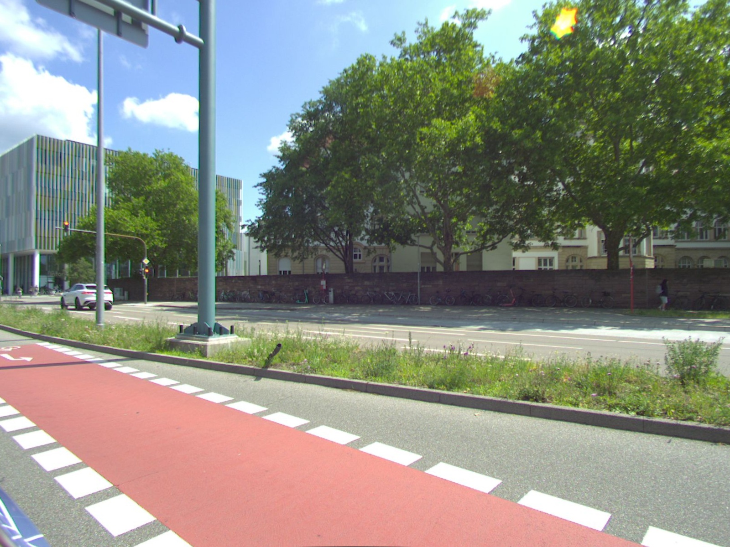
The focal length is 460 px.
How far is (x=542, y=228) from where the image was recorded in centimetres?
3115

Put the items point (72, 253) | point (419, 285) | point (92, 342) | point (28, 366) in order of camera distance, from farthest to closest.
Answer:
point (72, 253)
point (419, 285)
point (92, 342)
point (28, 366)

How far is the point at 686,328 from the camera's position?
630 inches

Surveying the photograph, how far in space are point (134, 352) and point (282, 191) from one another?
75.0 feet

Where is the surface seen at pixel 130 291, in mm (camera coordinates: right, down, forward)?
(-25452, 1850, 48901)

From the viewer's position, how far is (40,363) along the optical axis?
26.7 ft

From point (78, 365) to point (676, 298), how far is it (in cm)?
2772

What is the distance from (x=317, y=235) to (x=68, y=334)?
24602 mm

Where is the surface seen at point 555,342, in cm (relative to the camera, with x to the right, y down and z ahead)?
(516, 181, 1245)

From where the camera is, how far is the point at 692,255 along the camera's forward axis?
57.2 metres

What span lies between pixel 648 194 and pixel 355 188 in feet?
49.4

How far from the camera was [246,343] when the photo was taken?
28.0ft

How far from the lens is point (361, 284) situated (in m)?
32.9

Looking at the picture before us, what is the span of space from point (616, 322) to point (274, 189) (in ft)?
71.8

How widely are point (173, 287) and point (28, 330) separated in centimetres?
3323

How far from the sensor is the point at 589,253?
54.1 m

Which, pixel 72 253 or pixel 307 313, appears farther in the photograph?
pixel 72 253

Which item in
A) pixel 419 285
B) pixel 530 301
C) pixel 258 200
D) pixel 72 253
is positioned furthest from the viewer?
pixel 72 253

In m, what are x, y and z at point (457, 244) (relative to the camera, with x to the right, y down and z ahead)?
(7.07, -2.17, 34.86)

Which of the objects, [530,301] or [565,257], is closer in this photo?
[530,301]

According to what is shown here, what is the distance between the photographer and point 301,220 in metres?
29.8

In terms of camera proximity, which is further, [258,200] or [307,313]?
[258,200]

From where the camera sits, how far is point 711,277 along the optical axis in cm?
2445
